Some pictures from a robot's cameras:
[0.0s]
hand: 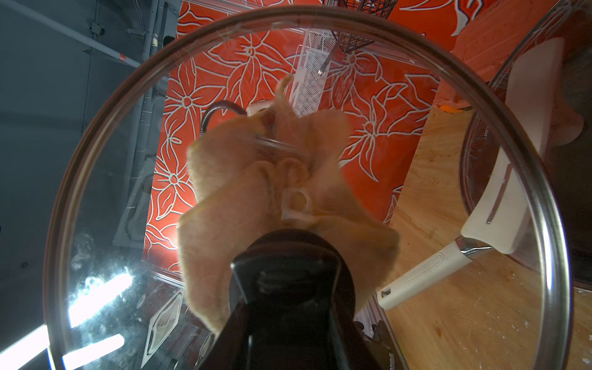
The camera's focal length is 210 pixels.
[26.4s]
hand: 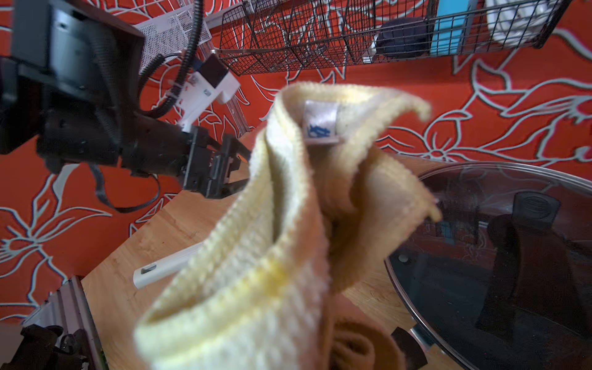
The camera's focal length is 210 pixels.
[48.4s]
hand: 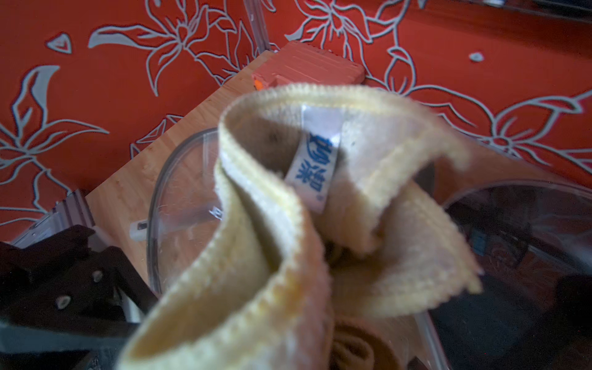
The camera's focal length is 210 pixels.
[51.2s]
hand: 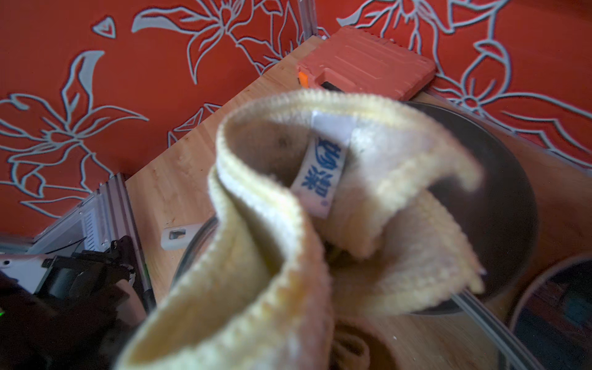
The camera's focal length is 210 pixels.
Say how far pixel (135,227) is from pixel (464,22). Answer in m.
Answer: approx 0.794 meters
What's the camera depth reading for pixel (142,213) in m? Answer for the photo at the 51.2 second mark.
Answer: Close to 0.523 meters.
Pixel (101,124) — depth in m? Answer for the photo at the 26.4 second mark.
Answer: 0.200 meters.
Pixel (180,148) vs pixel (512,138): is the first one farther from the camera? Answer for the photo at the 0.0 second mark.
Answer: Yes
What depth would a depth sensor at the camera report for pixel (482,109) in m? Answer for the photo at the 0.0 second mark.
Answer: The depth is 0.113 meters.
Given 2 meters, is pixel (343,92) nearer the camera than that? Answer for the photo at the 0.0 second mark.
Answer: Yes
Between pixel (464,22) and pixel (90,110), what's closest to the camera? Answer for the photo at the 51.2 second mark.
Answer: That's pixel (464,22).
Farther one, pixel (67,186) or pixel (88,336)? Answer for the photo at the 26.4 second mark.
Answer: I'd go with pixel (67,186).
